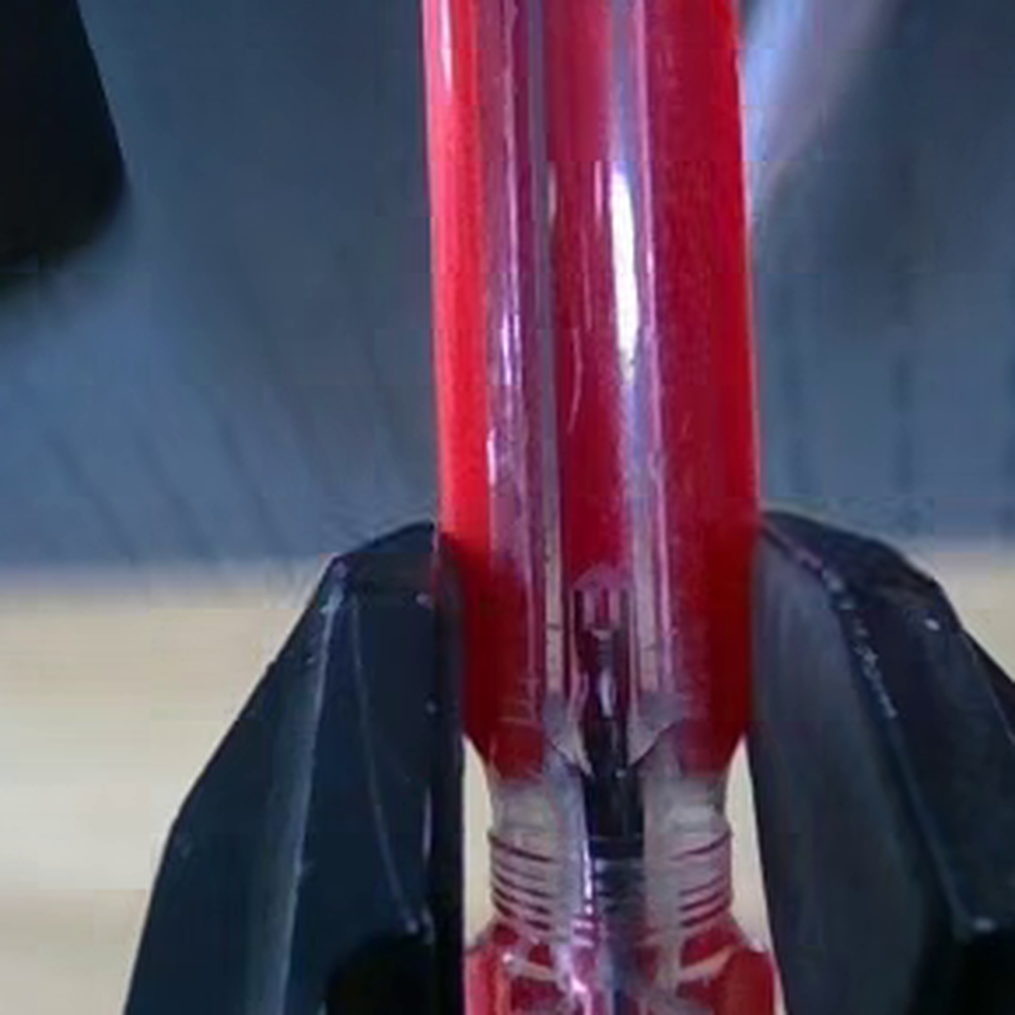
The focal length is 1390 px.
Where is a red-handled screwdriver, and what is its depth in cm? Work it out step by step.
Location: (589, 474)
Edges: (437, 486), (756, 476)
Size in the image = √((756 − 437)² + (486 − 476)²) = 319 px
True size ≈ 2.4 cm
Distance from the camera = focal length × true size ÷ size in the image = 1390 × 2.4 ÷ 319 = 10.5 cm
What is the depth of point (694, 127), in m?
0.10
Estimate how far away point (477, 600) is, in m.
0.10
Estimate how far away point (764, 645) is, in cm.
9.7
